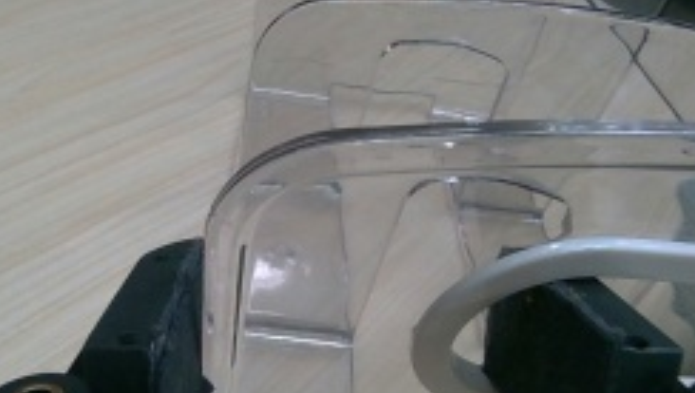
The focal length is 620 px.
Q: What's the depth to the surface at column 101, row 348?
A: Around 0.067 m
Q: Between the surface at column 189, row 12 and the surface at column 468, row 135, how far is it?
A: Around 0.361 m
Q: Estimate the camera's range to the surface at column 468, row 135.
A: Around 0.077 m
Q: What's the camera depth reading for the surface at column 92, row 371?
A: Around 0.067 m
